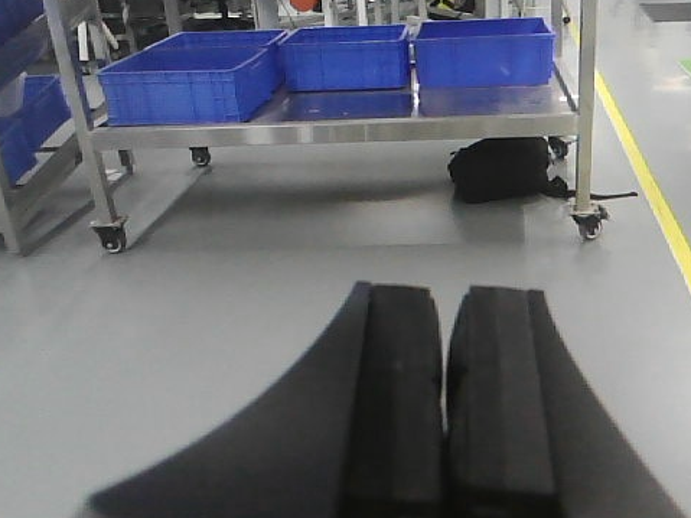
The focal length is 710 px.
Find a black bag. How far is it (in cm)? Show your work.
Location: (498, 168)
Edge pixels: (449, 172), (547, 167)
Size in the image = sqrt((547 - 449)^2 + (172 - 167)^2) = 98 px
Actual size: about 32.6 cm
Distance from the camera = focal length * actual size / size in the image = 710 * 32.6 / 98 = 236.2 cm
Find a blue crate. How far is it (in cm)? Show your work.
Location: (495, 51)
Edge pixels: (416, 55), (553, 51)
Size in the image = sqrt((553 - 416)^2 + (55 - 51)^2) = 137 px
Actual size: about 39.2 cm
Distance from the camera = focal length * actual size / size in the image = 710 * 39.2 / 137 = 203.2 cm
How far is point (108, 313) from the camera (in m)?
1.85
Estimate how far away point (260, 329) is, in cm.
182.0
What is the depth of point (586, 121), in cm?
182.5
